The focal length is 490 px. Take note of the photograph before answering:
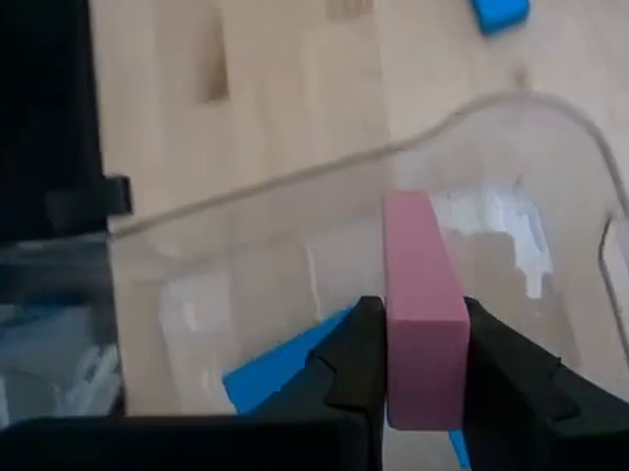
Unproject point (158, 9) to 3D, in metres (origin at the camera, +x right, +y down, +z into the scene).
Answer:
(-0.097, -0.143, 0.322)

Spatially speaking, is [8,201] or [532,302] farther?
[8,201]

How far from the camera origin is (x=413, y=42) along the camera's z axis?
0.866 ft

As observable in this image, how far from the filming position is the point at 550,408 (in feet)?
0.189

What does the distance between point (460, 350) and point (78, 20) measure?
352mm

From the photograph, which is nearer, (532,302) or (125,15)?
(532,302)

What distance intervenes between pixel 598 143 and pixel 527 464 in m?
0.218

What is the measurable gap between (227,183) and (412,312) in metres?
0.225

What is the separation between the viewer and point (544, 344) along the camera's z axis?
23.5 cm

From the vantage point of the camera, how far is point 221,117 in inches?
11.94

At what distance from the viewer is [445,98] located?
25.7 centimetres

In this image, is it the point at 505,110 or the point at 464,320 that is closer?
the point at 464,320

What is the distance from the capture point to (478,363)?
79mm

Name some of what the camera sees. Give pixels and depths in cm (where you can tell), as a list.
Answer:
- clear bin (617, 230)
- pink block (422, 308): 9.2 cm

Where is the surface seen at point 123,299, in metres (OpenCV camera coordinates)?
(-0.117, 0.040, 0.322)

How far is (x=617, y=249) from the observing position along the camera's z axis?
8.82 inches

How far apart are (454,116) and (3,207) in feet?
1.637

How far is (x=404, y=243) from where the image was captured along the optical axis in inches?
4.90
